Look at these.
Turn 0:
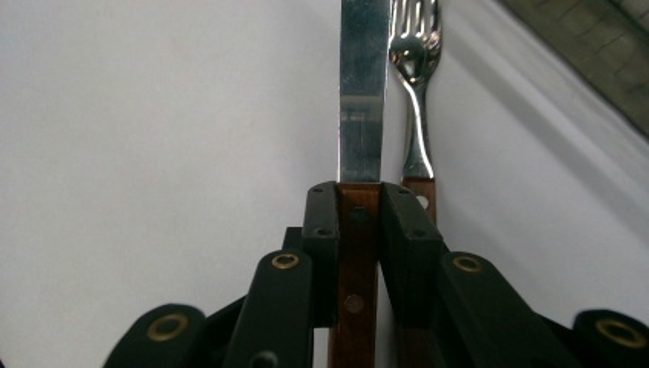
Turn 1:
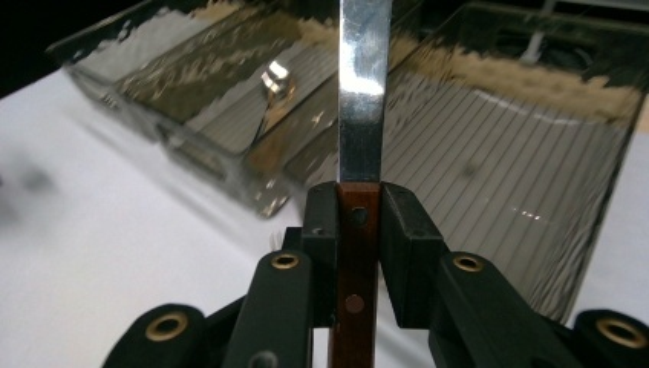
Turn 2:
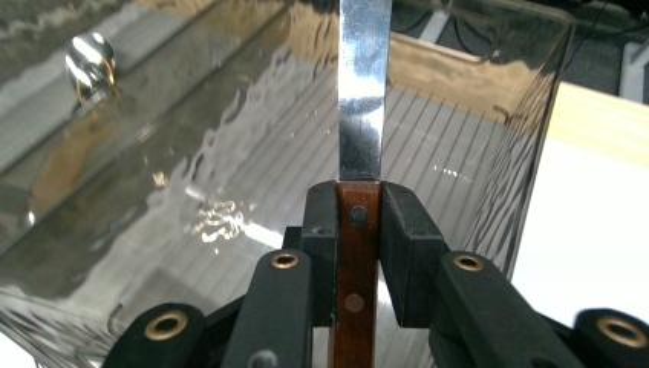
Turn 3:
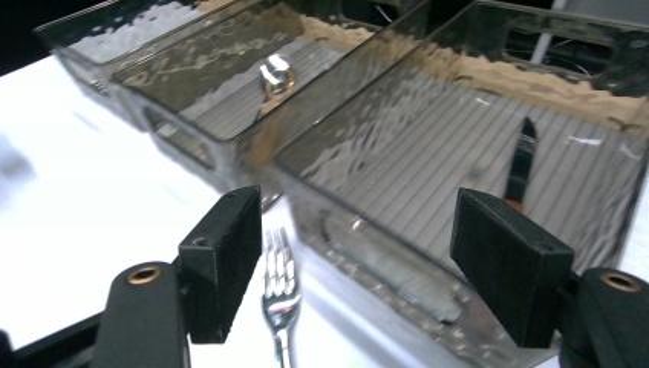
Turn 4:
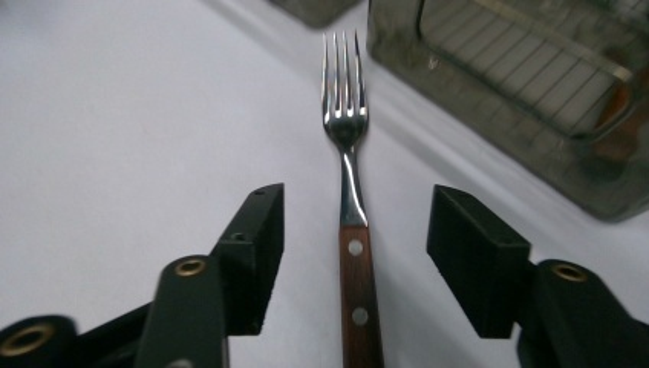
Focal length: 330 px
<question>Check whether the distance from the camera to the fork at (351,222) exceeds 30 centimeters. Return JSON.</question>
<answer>{"value": false}</answer>
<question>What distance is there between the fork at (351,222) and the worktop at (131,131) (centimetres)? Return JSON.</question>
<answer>{"value_cm": 13.5}</answer>
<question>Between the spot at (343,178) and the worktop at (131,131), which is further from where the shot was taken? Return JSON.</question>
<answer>{"value": "worktop at (131,131)"}</answer>
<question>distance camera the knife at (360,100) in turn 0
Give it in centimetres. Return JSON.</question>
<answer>{"value_cm": 8.9}</answer>
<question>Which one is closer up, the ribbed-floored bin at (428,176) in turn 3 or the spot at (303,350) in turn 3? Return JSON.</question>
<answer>{"value": "spot at (303,350) in turn 3"}</answer>
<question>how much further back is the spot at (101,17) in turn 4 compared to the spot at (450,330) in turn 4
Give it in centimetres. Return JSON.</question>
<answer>{"value_cm": 10.4}</answer>
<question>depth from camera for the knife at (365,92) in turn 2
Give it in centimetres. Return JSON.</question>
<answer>{"value_cm": 8.8}</answer>
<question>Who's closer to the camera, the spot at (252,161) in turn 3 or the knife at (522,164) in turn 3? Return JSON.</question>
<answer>{"value": "spot at (252,161) in turn 3"}</answer>
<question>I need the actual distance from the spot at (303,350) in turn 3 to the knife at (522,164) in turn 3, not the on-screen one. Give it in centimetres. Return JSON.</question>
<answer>{"value_cm": 21.2}</answer>
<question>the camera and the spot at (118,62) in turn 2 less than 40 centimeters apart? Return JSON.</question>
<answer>{"value": true}</answer>
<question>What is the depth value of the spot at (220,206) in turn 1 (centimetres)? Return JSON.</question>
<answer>{"value_cm": 28.8}</answer>
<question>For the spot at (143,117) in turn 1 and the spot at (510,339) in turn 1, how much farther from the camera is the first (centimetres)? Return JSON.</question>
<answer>{"value_cm": 23.8}</answer>
